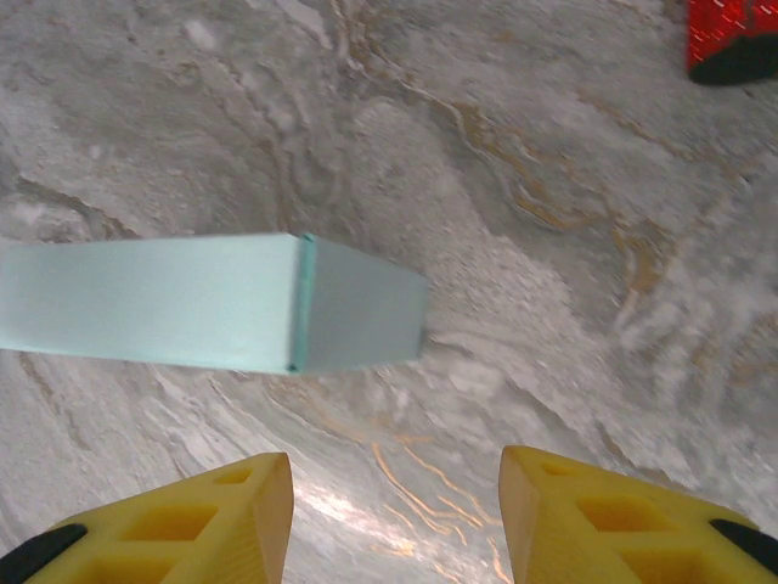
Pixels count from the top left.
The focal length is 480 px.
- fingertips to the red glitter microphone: right by 11.3 cm, up by 8.3 cm and forward by 10.8 cm
